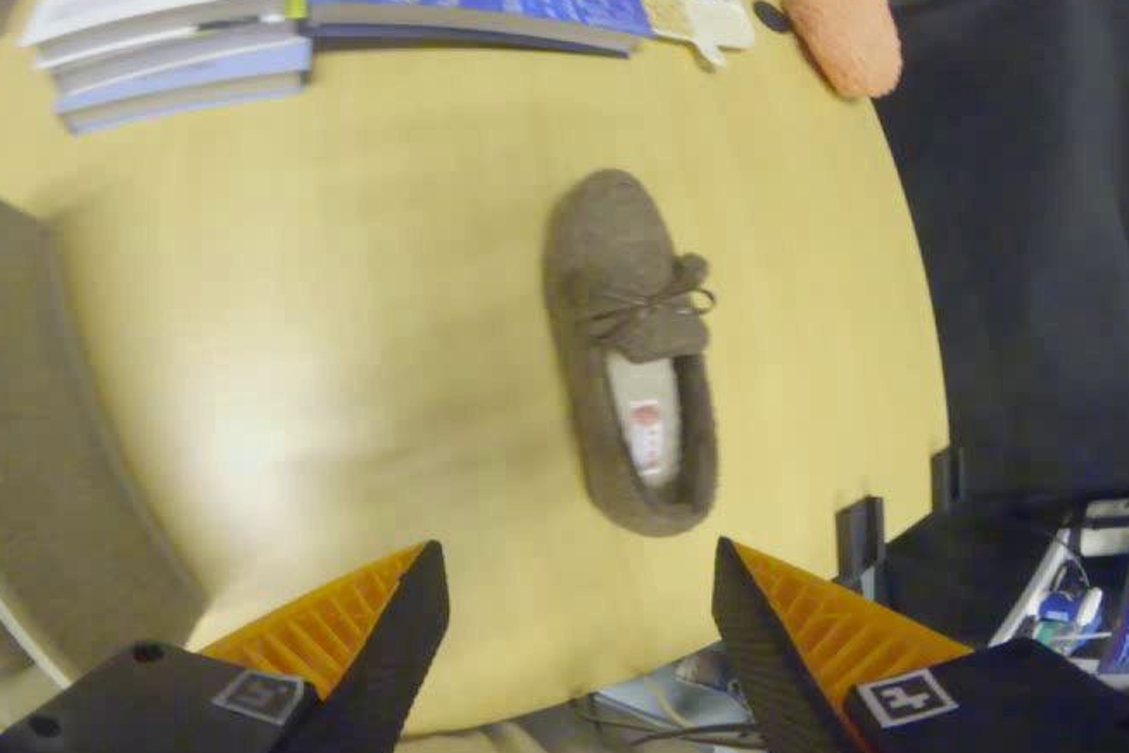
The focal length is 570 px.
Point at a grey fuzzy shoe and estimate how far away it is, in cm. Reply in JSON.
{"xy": [624, 291], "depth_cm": 29.6}
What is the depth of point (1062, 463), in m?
0.85
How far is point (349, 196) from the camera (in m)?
0.30
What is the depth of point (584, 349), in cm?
30.2
